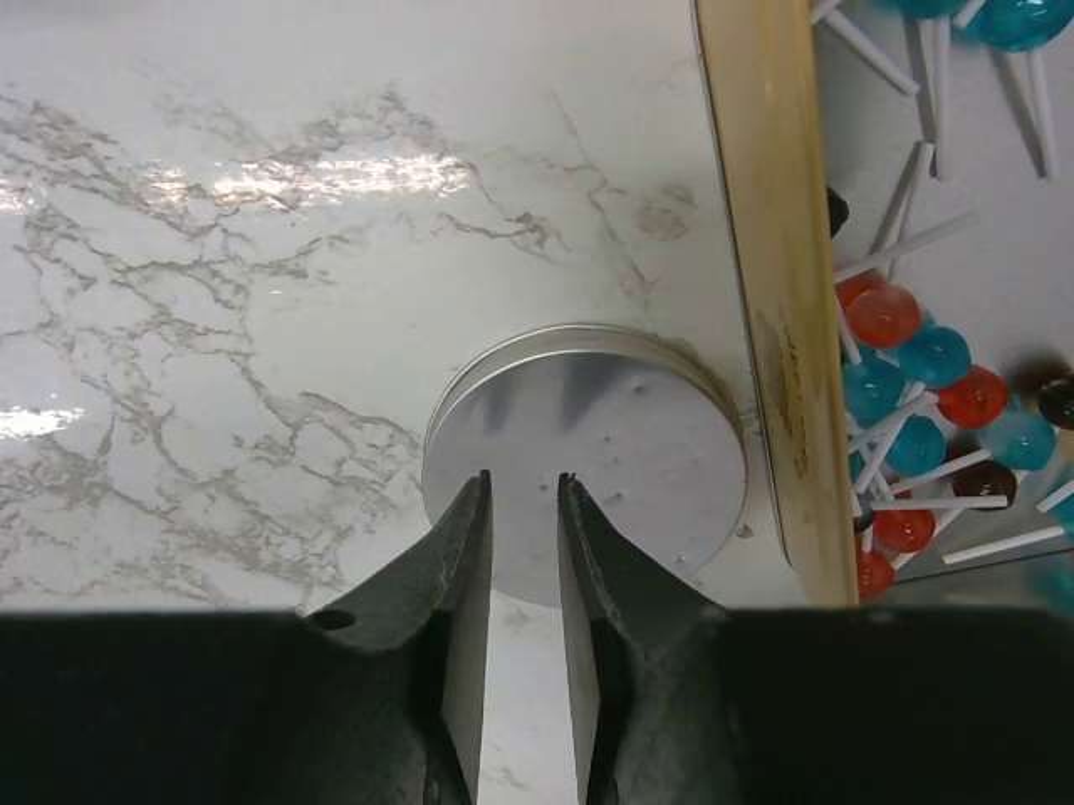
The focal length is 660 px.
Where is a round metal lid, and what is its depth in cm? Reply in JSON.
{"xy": [609, 406], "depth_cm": 15.5}
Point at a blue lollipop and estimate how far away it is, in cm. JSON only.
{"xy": [933, 359], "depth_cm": 14.4}
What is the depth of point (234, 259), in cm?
15.5
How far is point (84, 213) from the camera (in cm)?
15.1
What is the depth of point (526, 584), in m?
0.191
